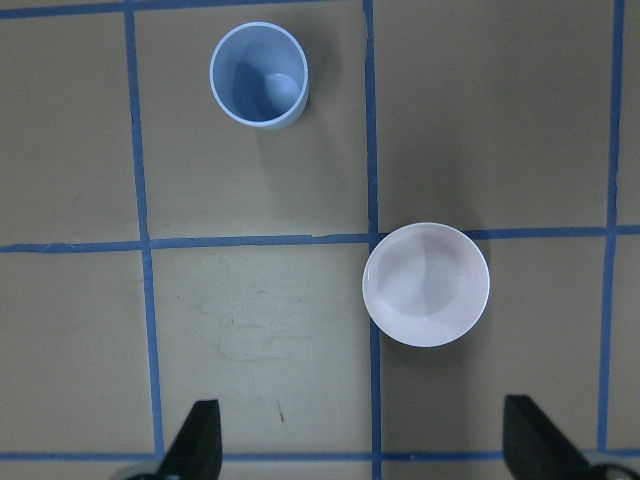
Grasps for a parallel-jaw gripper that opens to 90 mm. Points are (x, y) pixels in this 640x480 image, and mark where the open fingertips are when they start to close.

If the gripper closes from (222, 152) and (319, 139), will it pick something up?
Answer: No

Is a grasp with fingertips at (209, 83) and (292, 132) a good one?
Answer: Yes

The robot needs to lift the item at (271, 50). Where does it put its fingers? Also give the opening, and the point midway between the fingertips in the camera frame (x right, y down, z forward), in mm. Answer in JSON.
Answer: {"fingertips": [[217, 106], [315, 91]], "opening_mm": 90, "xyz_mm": [-52, -126, 415]}

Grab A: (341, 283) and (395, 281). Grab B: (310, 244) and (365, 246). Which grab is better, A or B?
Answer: A

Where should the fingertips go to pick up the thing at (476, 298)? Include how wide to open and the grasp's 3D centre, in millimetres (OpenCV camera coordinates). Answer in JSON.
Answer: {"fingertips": [[430, 307], [445, 346]], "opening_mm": 43, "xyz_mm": [116, 90, 475]}

